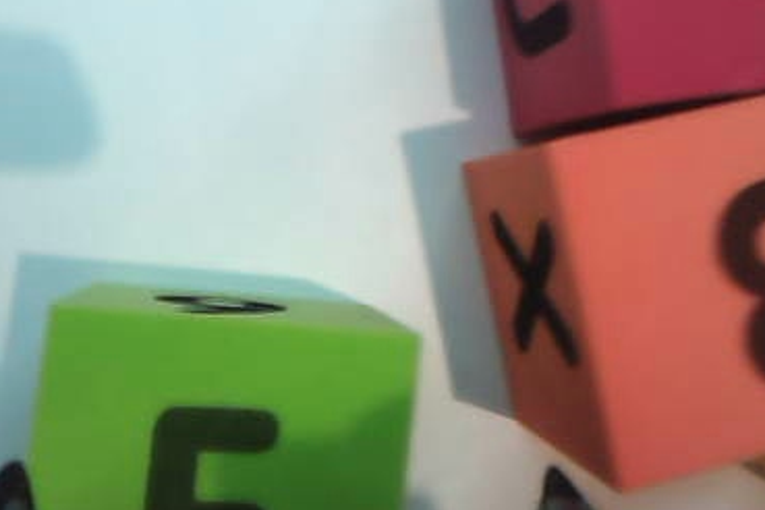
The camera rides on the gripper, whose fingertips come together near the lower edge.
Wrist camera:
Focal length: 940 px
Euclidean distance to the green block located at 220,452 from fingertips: 3.4 cm.
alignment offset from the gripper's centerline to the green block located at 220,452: Left: 1.2 cm, down: 2.0 cm.
